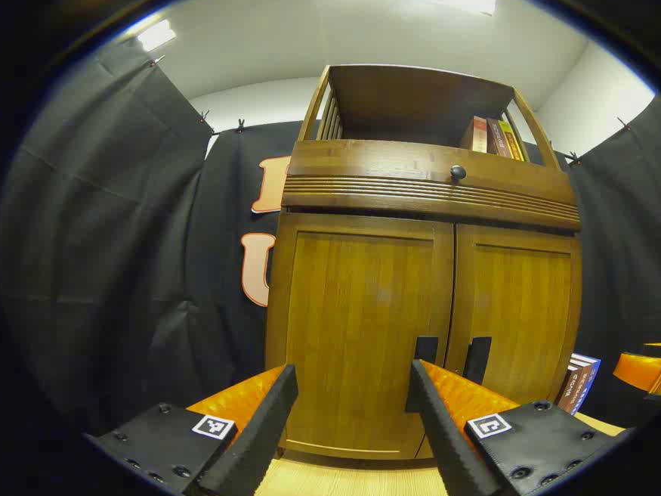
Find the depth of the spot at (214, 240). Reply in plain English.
Looks like 0.994 m.
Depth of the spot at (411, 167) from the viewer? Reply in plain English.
That's 0.372 m.
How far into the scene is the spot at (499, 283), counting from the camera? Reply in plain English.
I'd estimate 0.333 m.
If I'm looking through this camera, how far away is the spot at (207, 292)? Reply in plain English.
Estimated at 0.941 m.
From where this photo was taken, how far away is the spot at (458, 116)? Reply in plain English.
0.631 m or so.
